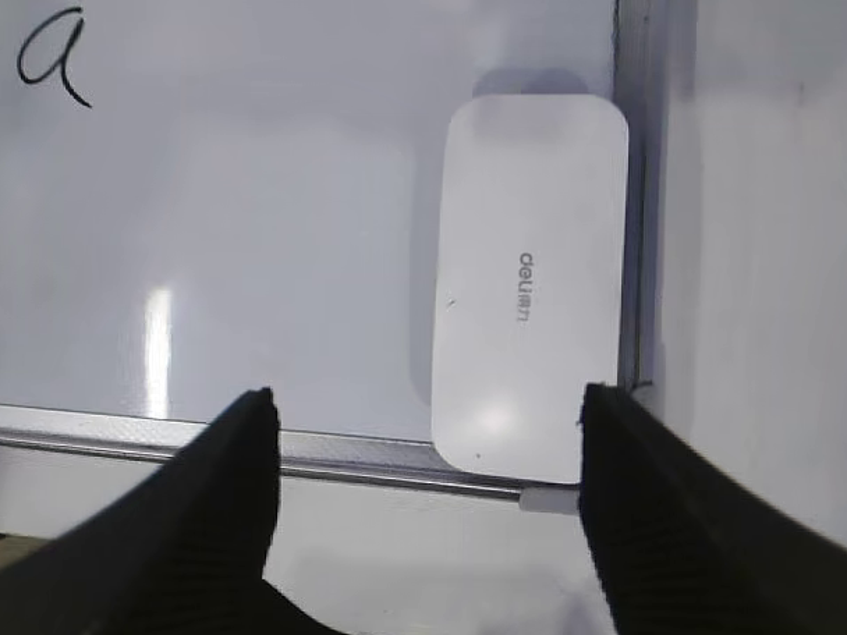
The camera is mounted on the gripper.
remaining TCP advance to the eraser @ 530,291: 11 centimeters
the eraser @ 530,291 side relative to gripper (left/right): Right
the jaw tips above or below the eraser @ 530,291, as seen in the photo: Below
